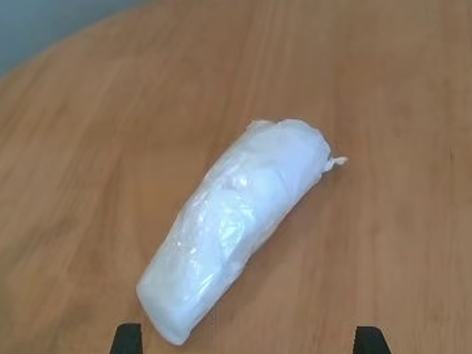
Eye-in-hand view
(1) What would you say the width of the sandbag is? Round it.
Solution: 4 centimetres
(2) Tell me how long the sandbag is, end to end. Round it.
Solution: 13 centimetres
